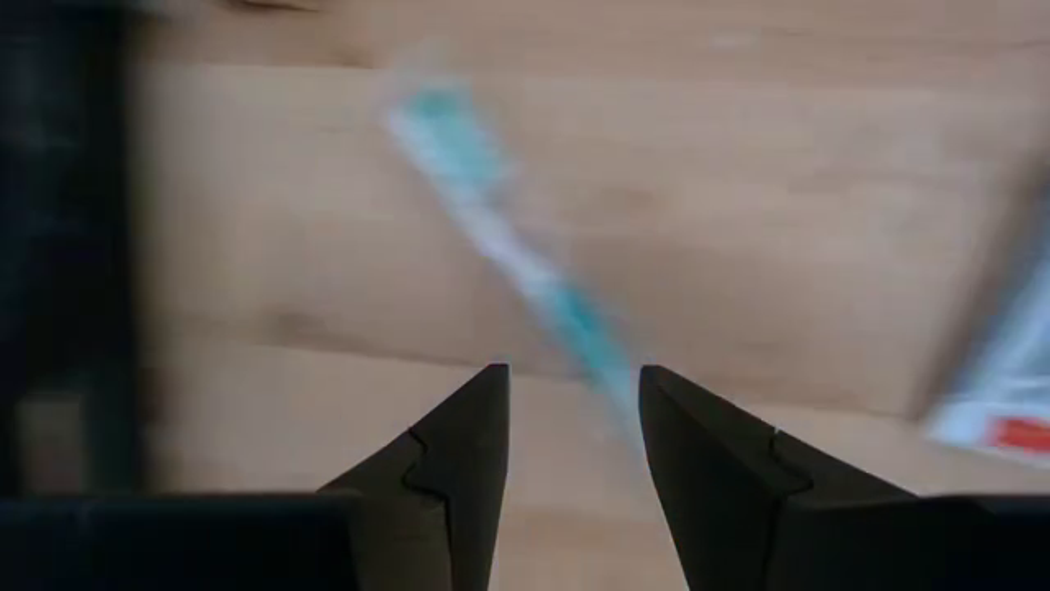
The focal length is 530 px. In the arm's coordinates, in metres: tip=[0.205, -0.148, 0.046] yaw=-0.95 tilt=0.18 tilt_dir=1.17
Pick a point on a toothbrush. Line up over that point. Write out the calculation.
Toothbrush: at (517, 270)
Spot straight below the gripper: (580, 324)
Gap right in the image ~ -0.020 m
Gap up in the image ~ 0.017 m
Image right, in the arm's axes = (cos(yaw), sin(yaw)) = (cos(-0.95), sin(-0.95)) = (0.582, -0.813)
Image up, in the arm's axes = (-sin(yaw), cos(yaw)) = (0.813, 0.582)
Move = gap right * image right + gap up * image up = -0.020 * (0.582, -0.813) + 0.017 * (0.813, 0.582) = (0.002, 0.026) m
Target = tip + move = (0.205, -0.148) + (0.002, 0.026) = (0.207, -0.122) m
Distance to move = sqrt(0.002**2 + 0.026**2) = 0.026 m
Lined up before the move (within 0.02 m)? 0.026 >= 0.02, so no
